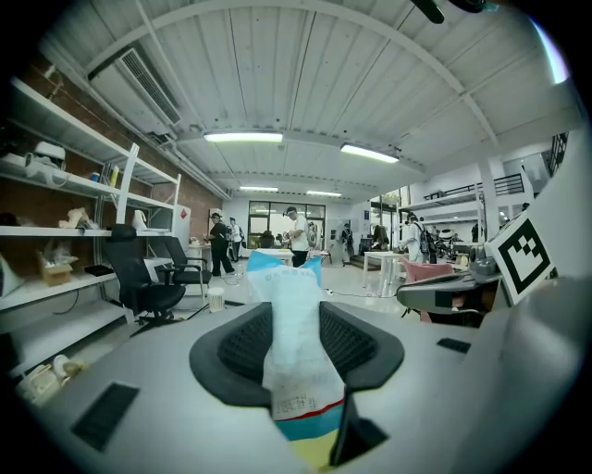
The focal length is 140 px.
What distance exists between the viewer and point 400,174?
11.497 ft

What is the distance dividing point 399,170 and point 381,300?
11.656 ft

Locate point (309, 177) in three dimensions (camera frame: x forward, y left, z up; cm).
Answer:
(451.9, -50.8, 194.6)

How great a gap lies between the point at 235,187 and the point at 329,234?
4.185 metres

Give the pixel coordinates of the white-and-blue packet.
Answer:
[295,343]

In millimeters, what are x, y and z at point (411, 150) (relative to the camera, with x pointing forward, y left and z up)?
(2372, -2669, 1935)

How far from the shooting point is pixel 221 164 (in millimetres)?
3487

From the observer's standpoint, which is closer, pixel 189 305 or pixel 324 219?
pixel 189 305

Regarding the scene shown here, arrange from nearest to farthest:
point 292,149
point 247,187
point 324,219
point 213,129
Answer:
point 213,129, point 292,149, point 247,187, point 324,219

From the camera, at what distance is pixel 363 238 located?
5415mm

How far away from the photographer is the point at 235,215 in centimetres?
531.9

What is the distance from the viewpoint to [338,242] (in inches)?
215.64

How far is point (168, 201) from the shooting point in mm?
2031

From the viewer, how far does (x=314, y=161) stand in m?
3.489

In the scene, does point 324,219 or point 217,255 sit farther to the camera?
point 324,219

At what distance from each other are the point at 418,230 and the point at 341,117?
7.737 feet

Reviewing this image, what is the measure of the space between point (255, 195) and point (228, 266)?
3.001 m

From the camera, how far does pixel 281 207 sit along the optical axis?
536.6 cm
